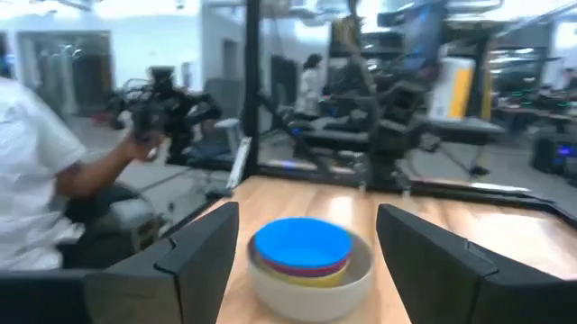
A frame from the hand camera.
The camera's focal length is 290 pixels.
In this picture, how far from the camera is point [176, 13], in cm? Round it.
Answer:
363 cm
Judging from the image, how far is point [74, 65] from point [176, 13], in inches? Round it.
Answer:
59 in
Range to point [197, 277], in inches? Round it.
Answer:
3 in
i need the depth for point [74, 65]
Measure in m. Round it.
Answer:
3.73 m
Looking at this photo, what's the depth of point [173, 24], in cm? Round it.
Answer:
366 cm
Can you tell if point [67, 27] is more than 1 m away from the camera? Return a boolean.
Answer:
true
